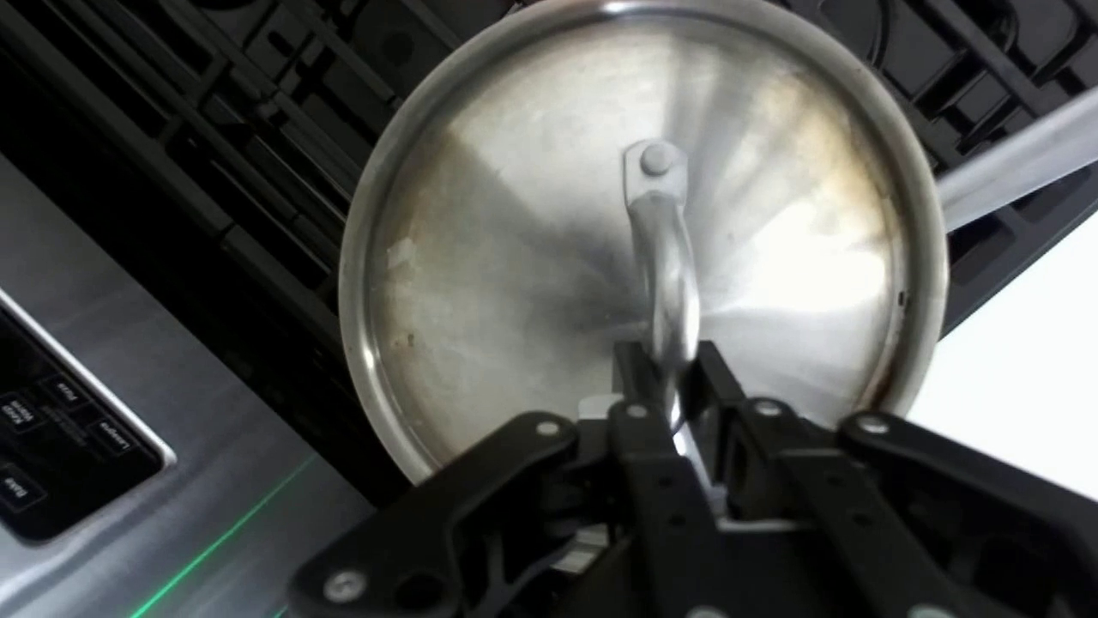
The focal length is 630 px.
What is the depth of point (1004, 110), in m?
0.367
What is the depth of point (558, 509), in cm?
12.1
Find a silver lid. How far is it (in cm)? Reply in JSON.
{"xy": [493, 301], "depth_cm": 21.1}
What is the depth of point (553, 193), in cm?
20.2
